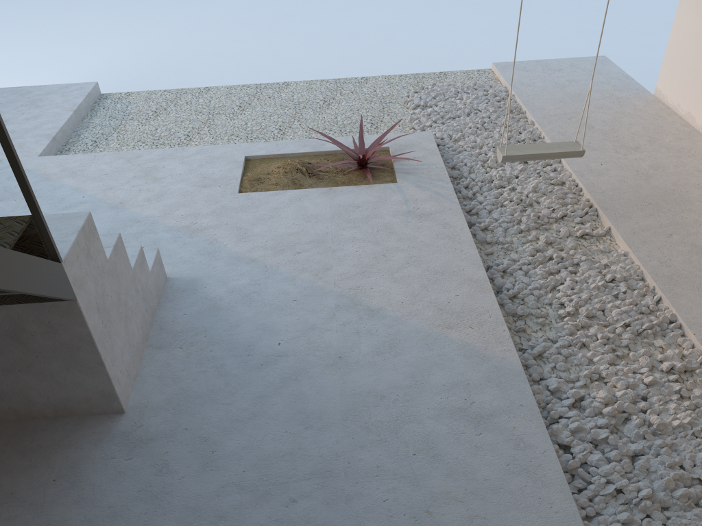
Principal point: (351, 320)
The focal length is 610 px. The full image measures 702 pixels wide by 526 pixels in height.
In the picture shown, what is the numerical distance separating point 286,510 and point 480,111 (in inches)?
156

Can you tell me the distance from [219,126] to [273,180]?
4.55 ft

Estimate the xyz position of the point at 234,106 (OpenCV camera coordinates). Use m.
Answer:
(-1.02, -1.88, 5.31)

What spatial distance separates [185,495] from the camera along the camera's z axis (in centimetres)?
213

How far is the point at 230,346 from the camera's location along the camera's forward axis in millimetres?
2723

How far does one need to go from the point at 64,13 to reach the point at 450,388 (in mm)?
11857

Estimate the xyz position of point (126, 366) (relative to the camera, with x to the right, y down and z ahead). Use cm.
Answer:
(-92, 19, 249)

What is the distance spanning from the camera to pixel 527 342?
282cm

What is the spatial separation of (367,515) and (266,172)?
8.65 ft

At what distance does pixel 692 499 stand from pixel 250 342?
72.1 inches

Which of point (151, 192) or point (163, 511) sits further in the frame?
point (151, 192)

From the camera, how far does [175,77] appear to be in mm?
7981

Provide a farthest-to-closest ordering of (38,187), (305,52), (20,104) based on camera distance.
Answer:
1. (305,52)
2. (20,104)
3. (38,187)

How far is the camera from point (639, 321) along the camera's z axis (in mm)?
2840

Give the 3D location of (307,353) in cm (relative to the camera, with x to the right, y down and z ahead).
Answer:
(-19, 15, 266)

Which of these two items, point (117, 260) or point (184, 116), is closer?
point (117, 260)

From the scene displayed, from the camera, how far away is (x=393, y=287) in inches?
118

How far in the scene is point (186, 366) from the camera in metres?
2.63

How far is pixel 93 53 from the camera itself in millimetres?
9001

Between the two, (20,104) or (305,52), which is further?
(305,52)

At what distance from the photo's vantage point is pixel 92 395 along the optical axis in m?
2.37

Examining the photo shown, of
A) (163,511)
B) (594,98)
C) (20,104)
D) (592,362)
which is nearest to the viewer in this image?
(163,511)

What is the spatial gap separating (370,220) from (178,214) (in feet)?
3.84
